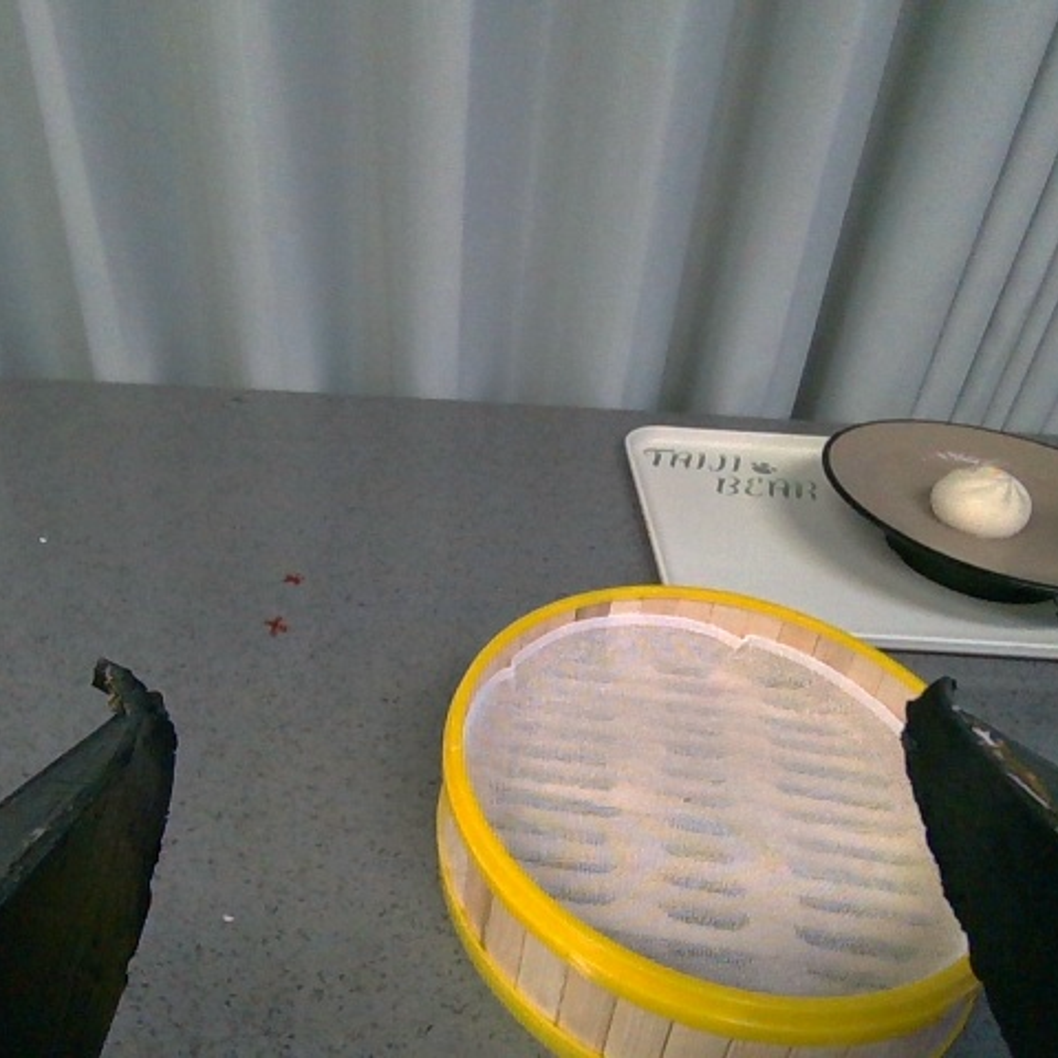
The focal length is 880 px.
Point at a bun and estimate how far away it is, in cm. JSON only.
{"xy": [977, 497], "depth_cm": 57.2}
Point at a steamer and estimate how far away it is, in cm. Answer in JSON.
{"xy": [697, 814], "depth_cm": 36.9}
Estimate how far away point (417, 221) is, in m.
0.703
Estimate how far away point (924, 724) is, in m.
0.096
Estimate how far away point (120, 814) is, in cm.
8.3
